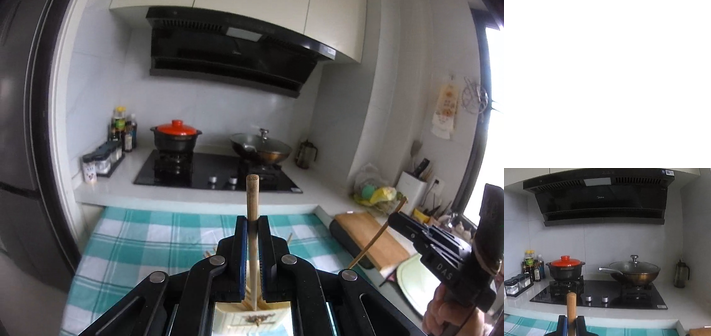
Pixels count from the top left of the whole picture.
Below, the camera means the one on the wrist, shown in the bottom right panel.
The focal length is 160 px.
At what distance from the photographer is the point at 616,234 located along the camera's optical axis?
1187 millimetres

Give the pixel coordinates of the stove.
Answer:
(598, 297)

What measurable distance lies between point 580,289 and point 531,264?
0.464 m

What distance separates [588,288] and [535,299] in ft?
1.171

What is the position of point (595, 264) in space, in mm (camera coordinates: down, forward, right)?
(99, 1222, -95)

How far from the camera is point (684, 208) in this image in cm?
107.3

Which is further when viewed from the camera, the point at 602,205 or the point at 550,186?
the point at 602,205

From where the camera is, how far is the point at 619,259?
120.5cm

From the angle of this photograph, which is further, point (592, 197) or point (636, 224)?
point (636, 224)

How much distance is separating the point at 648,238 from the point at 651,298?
48.7 cm

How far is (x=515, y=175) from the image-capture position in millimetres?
793

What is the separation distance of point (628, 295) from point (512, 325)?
2.116 feet

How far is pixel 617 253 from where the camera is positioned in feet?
3.940

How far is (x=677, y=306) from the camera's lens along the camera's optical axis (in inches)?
29.53

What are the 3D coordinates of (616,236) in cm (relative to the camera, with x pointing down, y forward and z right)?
(-12.1, 118.8, 6.9)

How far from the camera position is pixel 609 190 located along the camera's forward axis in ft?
3.181

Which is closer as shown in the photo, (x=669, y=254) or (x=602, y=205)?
(x=602, y=205)

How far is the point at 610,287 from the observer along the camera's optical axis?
104.1cm
